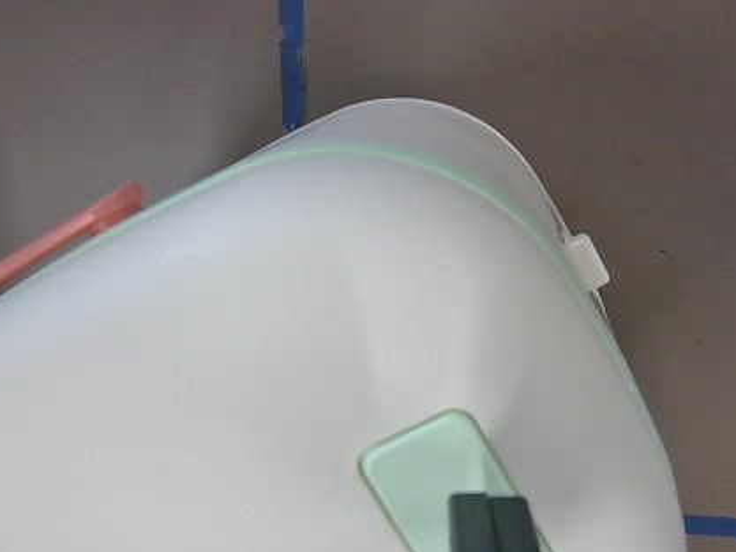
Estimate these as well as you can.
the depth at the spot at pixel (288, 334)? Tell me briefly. 16 cm from the camera.
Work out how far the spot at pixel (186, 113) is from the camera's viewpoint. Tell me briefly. Somewhere near 34 cm.
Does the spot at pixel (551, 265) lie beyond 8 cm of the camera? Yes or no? yes
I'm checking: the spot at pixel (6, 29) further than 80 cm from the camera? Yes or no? no
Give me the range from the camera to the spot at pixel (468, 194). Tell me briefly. Somewhere near 17 cm.
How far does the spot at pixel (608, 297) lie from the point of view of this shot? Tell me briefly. 34 cm from the camera.
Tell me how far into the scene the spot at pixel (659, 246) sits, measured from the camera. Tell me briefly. Estimated at 33 cm.
